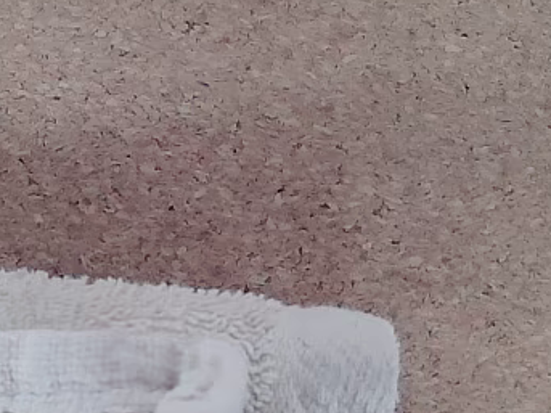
**What's the distance to pixel <110, 270> from the camera position?**
approximately 139 mm

**Quick check: how far is pixel <98, 114> from pixel <110, 270>?**
approximately 26 mm

**Guess how far pixel <98, 114> is from the lens.**
approximately 144 mm

**What's the distance to pixel <97, 256> from the camera position?**
approximately 140 mm

**What's the z-distance of pixel <81, 4> from the camera?**
approximately 147 mm

**is pixel <68, 174> further away than 200 mm from cam
Reply YES or NO.**
NO

**Camera distance of pixel <370, 28>?**
approximately 151 mm

